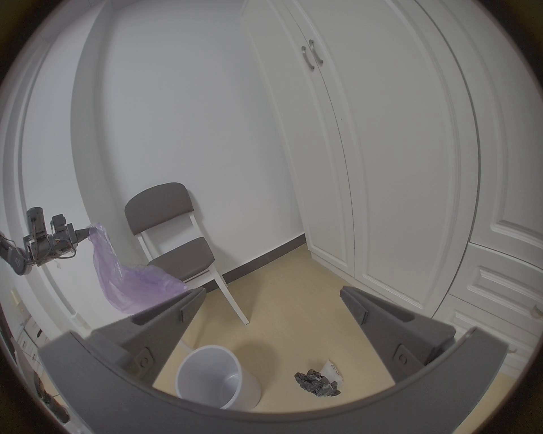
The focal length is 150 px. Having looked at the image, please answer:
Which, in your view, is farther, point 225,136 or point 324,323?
point 225,136

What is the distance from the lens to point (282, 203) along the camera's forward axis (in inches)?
42.21

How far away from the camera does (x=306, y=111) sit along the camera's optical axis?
0.503 metres

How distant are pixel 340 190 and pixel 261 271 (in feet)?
2.627

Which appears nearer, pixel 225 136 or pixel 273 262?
pixel 225 136

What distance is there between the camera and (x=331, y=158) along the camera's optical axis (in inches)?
20.20

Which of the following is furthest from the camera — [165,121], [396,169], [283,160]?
[283,160]

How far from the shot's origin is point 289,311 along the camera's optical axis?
26.49 inches

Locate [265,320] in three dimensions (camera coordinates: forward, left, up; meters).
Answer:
(0.658, 0.027, -0.528)

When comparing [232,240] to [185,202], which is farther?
[232,240]

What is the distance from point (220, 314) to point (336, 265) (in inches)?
28.86

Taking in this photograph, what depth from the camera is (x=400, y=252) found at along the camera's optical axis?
37.7 cm

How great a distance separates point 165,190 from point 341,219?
2.984 ft

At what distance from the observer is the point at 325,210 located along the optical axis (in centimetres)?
66.9

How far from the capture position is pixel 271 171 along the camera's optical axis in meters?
0.989

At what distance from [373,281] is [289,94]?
0.901 meters

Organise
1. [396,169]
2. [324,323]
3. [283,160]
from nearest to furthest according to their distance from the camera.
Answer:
[396,169], [324,323], [283,160]

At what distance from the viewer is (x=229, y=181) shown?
891mm

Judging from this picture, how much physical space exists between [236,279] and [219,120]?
110.3 centimetres

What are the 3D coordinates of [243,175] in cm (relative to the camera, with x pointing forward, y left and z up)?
(92.0, 17.3, 27.3)

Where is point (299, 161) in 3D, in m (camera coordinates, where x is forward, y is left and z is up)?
(0.691, -0.145, 0.281)

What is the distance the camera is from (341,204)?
1.847 feet

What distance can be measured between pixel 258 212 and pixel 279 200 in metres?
0.180
